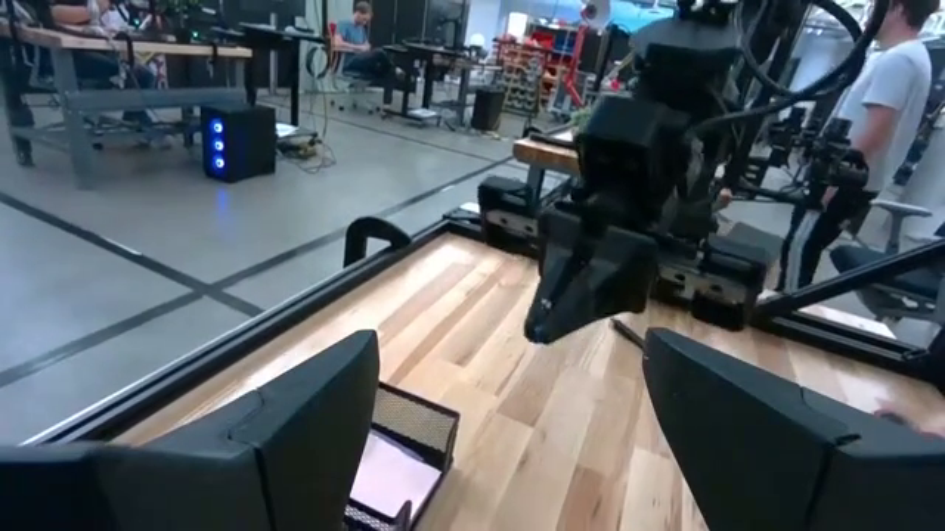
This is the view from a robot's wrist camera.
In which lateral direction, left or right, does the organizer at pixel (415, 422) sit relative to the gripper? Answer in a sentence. To bring the tool in line with the organizer at pixel (415, 422), nudge it left.
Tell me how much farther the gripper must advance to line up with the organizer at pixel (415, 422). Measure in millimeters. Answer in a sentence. The forward offset of the organizer at pixel (415, 422) from the gripper's fingertips along the approach axis is 214 mm.
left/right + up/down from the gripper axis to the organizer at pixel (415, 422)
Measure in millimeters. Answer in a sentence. In the gripper's own frame, pointing the fingers straight at the organizer at pixel (415, 422) calls for a shift of 58 mm to the left and 185 mm down.
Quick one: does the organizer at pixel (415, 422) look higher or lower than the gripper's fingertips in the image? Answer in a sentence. The organizer at pixel (415, 422) is lower in the image.
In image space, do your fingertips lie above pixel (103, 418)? Yes.
